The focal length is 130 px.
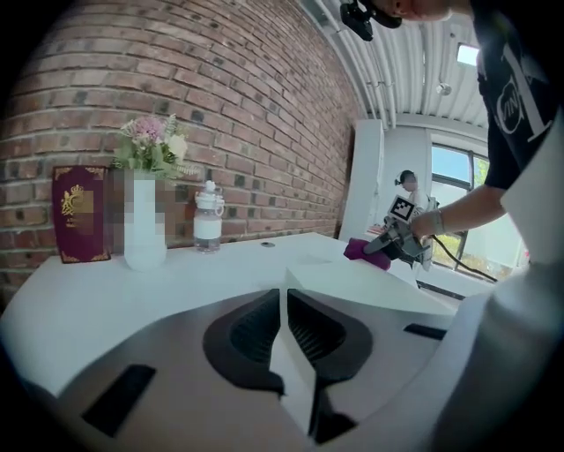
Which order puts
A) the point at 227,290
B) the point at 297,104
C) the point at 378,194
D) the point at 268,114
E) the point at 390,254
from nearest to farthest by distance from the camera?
the point at 227,290, the point at 390,254, the point at 268,114, the point at 297,104, the point at 378,194

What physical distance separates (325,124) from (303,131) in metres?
0.310

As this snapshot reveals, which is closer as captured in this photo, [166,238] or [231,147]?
[166,238]

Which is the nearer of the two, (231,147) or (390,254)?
(390,254)

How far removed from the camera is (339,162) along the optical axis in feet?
3.607

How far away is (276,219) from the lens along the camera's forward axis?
66.0 cm

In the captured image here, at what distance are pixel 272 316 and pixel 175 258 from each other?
13.45 inches

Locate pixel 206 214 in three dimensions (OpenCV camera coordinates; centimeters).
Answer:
(-20.3, -2.6, 33.4)

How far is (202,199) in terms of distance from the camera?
324mm

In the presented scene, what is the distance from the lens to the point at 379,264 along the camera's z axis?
314 millimetres

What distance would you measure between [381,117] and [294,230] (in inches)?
93.92

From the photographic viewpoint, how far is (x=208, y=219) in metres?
0.338

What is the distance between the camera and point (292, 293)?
0.325 ft

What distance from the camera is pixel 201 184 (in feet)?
1.213

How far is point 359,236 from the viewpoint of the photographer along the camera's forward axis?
117.8cm

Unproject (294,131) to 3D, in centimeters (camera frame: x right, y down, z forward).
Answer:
(6.9, -47.6, 60.3)

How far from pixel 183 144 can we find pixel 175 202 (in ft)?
0.623

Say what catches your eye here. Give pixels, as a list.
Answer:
- board (352, 284)
